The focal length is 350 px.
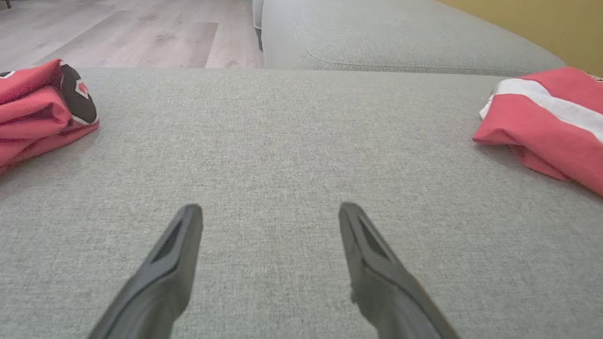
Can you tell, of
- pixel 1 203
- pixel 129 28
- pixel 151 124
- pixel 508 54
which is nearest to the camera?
pixel 1 203

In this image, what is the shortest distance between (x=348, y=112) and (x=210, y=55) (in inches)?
59.53

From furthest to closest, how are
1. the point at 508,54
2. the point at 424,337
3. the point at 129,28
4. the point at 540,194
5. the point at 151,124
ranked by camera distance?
1. the point at 129,28
2. the point at 508,54
3. the point at 151,124
4. the point at 540,194
5. the point at 424,337

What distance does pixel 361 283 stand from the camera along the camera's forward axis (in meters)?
0.09

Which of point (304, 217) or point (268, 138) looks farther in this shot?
point (268, 138)

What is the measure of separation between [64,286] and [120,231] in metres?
0.04

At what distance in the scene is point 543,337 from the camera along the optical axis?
0.16 m

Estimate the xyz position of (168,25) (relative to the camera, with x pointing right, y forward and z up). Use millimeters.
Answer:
(-796, 2055, 867)

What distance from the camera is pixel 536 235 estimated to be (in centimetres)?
20.3

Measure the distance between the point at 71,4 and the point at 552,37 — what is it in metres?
2.90

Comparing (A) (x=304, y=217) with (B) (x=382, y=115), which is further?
(B) (x=382, y=115)

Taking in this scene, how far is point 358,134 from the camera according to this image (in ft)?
0.89

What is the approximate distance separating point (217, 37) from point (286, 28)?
1213 millimetres

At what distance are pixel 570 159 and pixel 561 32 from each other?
2.466ft

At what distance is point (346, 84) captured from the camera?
373mm

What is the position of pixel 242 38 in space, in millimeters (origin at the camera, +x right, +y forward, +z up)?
(-326, 1931, 725)

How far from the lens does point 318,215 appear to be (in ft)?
0.65

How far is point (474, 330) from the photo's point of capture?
0.15 meters

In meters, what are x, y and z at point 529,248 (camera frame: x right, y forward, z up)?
(0.124, 0.195, -0.043)

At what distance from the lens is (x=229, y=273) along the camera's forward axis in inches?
6.36

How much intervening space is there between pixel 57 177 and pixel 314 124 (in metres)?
0.19

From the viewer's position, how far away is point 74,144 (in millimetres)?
233

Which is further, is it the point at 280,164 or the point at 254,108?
the point at 254,108
